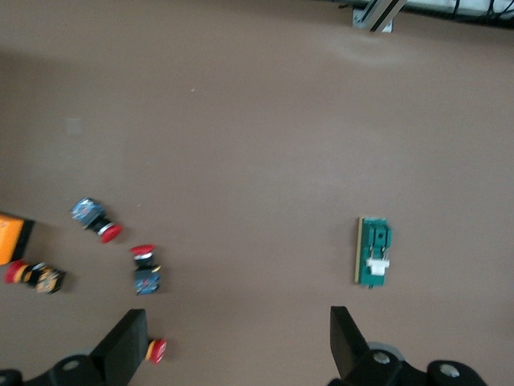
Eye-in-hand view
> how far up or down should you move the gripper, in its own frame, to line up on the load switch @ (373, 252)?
Move the gripper 6.8 centimeters down.
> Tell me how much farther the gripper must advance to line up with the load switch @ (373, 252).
Approximately 37.0 centimeters.
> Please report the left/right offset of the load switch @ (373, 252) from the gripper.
20.8 centimeters right or so.
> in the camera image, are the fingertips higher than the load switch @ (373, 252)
No.
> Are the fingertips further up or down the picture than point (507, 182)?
In the picture, the fingertips appear further down.
